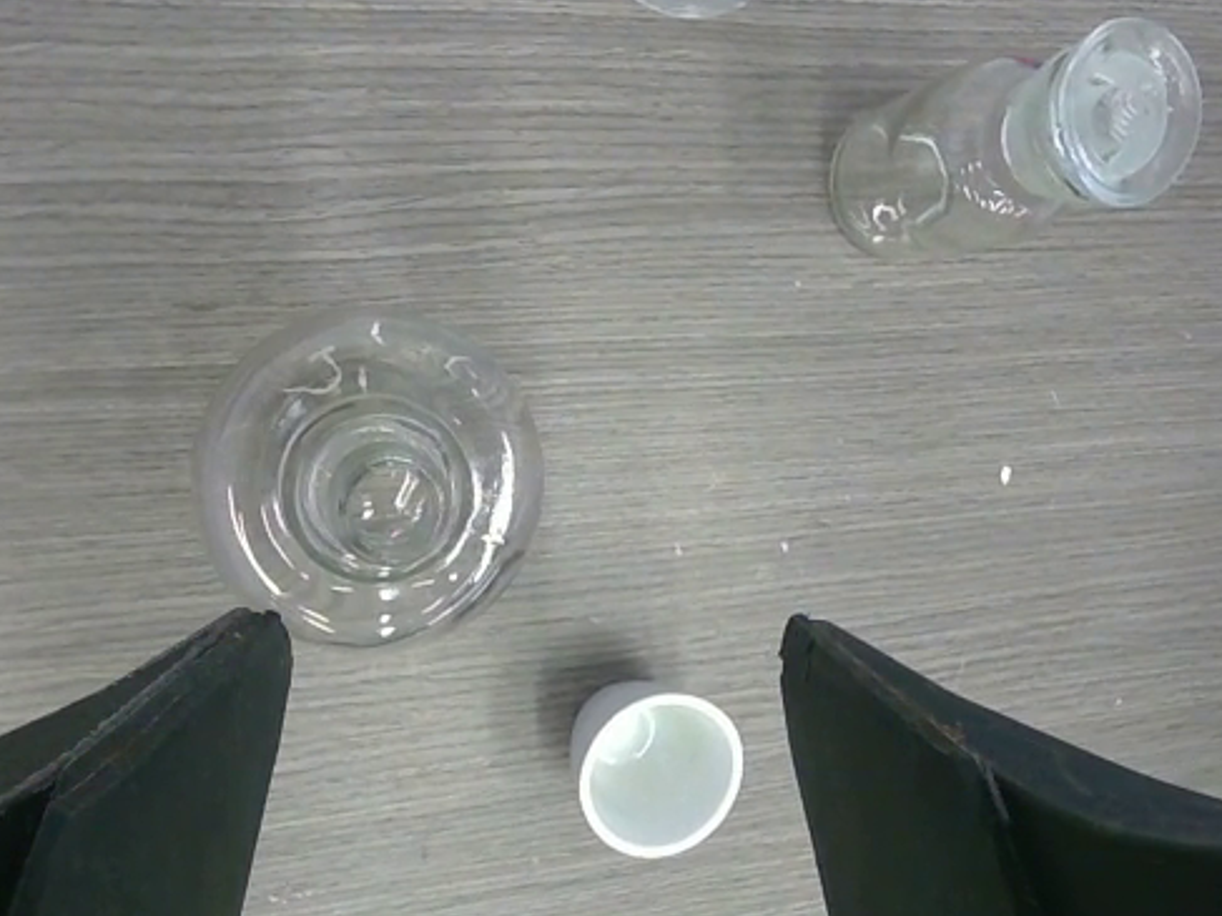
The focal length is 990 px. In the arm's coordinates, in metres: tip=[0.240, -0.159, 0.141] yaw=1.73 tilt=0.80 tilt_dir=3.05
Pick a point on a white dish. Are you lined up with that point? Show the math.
White dish: pixel (658, 771)
Where the gripper would land if lowered vertically: (455, 565)
Gap right in the image: about 0.062 m
Gap up in the image: about -0.066 m
Image right, in the arm's axes = (cos(yaw), sin(yaw)) = (cos(1.73), sin(1.73)) = (-0.159, 0.987)
Image up, in the arm's axes = (-sin(yaw), cos(yaw)) = (-0.987, -0.159)
Move = gap right * image right + gap up * image up = 0.062 * (-0.159, 0.987) + (-0.066) * (-0.987, -0.159) = (0.055, 0.072) m
New position = tip + move = (0.240, -0.159) + (0.055, 0.072) = (0.295, -0.087) m
Length of the move = sqrt(0.055^2 + 0.072^2) = 0.091 m
Lined up (within 0.02 m)? 0.091 >= 0.02, so no
